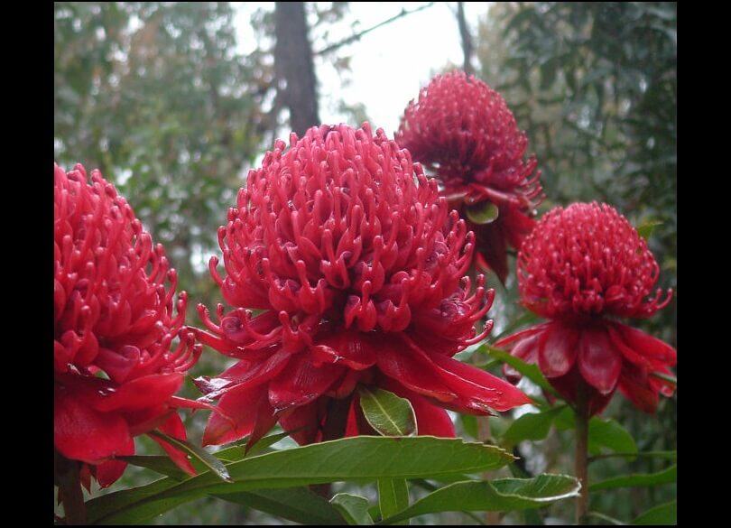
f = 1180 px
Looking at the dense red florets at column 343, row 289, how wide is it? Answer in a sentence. For the dense red florets at column 343, row 289, the width is 10.4 cm.
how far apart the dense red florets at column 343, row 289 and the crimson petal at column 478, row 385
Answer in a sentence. distance from the dense red florets at column 343, row 289 to the crimson petal at column 478, row 385 is roughly 6.2 cm
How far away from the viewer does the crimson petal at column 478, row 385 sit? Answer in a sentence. Relative to the camera, the crimson petal at column 478, row 385 sits at a depth of 43.8 cm.
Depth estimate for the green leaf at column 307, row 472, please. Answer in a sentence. Looking through the camera, the green leaf at column 307, row 472 is about 38.1 cm away.
